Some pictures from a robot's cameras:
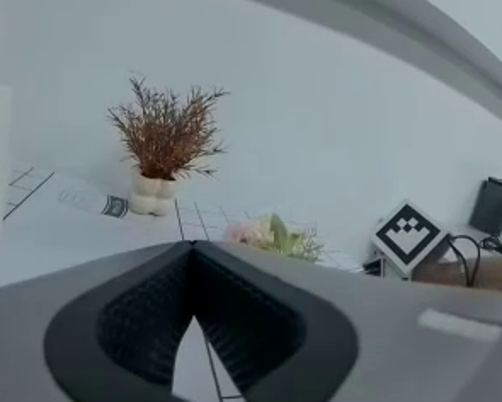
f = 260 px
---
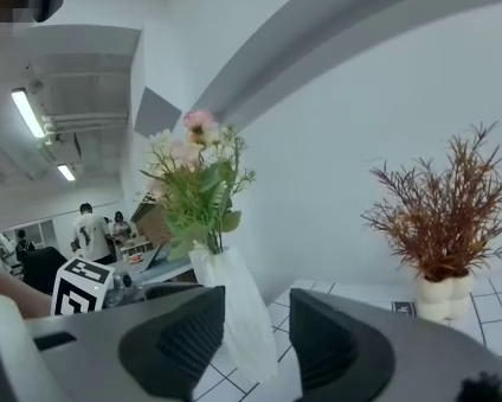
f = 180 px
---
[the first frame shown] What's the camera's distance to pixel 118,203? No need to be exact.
approximately 502 mm
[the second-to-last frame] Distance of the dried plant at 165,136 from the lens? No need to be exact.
approximately 446 mm
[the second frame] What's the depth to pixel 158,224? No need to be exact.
approximately 2323 mm
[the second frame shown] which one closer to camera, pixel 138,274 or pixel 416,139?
pixel 416,139
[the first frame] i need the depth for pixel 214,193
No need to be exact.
approximately 777 mm
